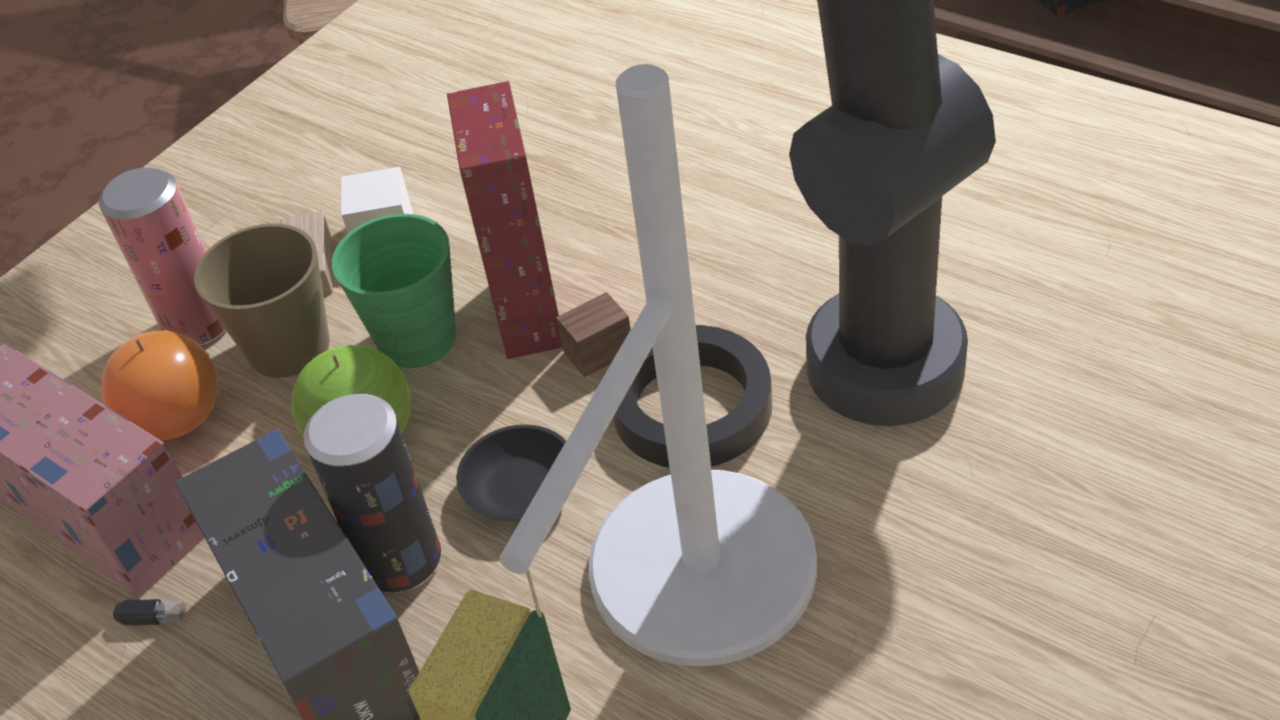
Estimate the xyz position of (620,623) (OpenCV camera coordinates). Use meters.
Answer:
(-0.011, 0.155, 0.843)

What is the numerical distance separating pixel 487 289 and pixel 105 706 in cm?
39.4

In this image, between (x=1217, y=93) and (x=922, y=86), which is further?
(x=1217, y=93)

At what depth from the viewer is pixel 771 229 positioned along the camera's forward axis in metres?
1.08

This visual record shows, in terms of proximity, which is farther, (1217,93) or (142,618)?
(1217,93)

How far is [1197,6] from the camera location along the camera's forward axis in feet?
6.86

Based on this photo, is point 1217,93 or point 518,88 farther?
point 1217,93

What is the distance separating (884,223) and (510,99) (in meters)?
0.27

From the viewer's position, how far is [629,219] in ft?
3.64

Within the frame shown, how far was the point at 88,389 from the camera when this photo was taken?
1.04 metres

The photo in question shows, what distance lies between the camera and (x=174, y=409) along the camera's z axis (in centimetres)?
95.9

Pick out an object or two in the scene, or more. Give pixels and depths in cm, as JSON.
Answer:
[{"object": "block", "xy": [593, 333], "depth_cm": 97.8}, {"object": "box", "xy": [302, 585], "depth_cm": 78.2}]

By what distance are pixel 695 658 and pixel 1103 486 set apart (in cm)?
28.0

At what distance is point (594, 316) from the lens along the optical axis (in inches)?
38.93

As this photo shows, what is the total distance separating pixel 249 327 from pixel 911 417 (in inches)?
17.68

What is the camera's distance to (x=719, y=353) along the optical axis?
97.9 centimetres

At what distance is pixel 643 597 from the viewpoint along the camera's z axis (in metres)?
0.85

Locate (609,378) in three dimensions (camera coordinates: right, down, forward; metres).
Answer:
(-0.014, 0.008, 0.659)
